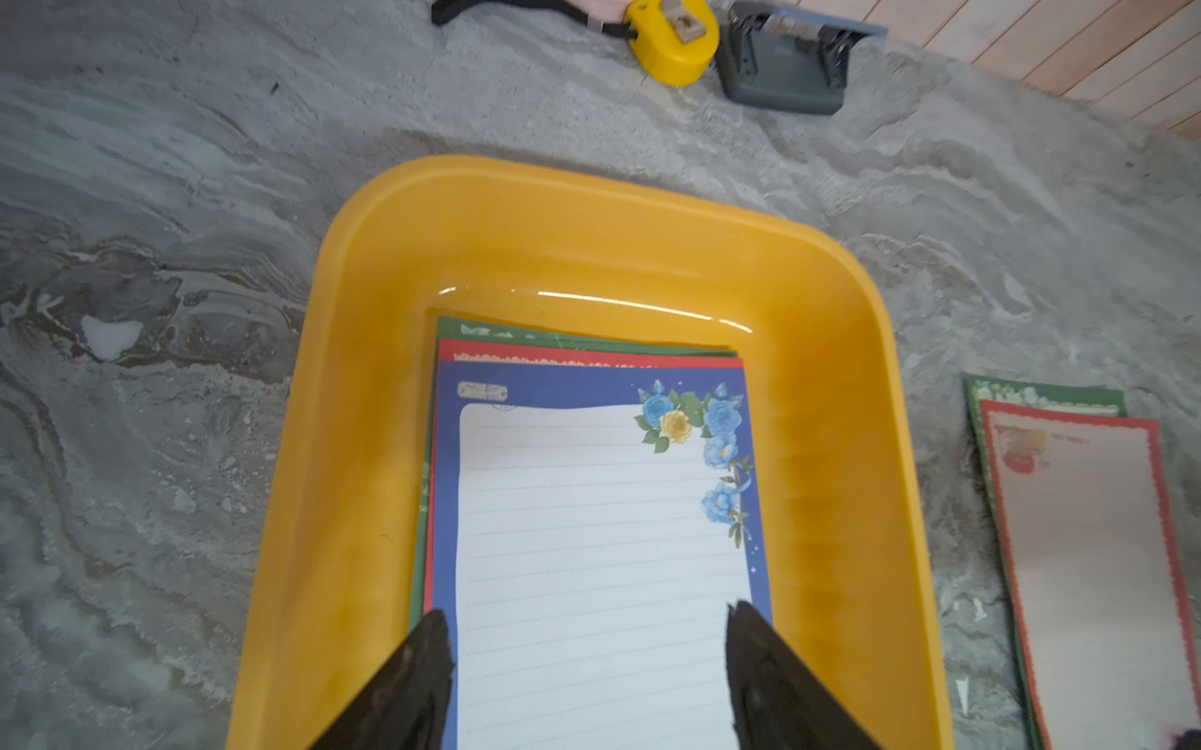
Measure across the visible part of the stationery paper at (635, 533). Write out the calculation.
Physical size ≈ 17.3 cm
Opposite edges: (425, 533), (763, 533)
Size in the image = 763 - 425 = 338 px
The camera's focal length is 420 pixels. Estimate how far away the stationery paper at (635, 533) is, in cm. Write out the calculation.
Distance from the camera = focal length × physical size / size in the image = 420 × 17.3 / 338 = 21.5 cm
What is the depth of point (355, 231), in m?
0.15
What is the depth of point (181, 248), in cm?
19.3
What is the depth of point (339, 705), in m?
0.16
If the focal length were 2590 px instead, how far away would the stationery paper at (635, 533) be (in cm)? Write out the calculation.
Distance from the camera = focal length × physical size / size in the image = 2590 × 17.3 / 338 = 132.6 cm
